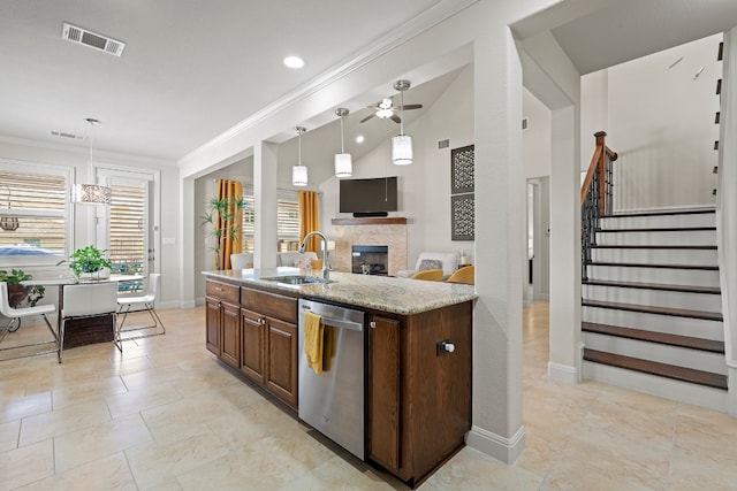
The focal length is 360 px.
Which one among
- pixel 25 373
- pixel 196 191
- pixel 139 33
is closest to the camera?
pixel 139 33

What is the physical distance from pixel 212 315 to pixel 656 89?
6.66m

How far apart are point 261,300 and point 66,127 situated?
411 centimetres

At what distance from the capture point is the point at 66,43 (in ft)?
8.75

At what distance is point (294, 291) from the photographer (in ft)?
7.61

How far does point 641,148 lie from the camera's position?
5.33 m

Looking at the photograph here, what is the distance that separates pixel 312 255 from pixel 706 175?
6.50m

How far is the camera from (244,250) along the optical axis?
7.39 m

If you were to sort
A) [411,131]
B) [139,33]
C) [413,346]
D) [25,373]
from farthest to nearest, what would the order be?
1. [411,131]
2. [25,373]
3. [139,33]
4. [413,346]

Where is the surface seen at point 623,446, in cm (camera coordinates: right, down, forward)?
(146, 116, 205)

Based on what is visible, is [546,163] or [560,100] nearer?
[560,100]

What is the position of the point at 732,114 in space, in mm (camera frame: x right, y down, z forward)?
(2671, -962, 2627)

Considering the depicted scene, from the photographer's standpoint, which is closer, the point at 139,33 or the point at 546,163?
the point at 139,33

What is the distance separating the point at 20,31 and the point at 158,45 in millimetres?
866

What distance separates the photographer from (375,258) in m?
8.37

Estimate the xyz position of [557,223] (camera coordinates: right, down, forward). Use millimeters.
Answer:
(1615, -186, 3055)

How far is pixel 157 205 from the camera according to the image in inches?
249

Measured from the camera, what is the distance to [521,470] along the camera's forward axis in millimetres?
1851

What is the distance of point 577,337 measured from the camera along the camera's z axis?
9.95ft

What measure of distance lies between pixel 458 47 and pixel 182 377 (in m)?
3.36

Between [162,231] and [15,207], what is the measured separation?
1.89 metres

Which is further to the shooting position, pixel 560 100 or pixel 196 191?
pixel 196 191

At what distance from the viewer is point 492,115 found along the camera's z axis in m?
2.00
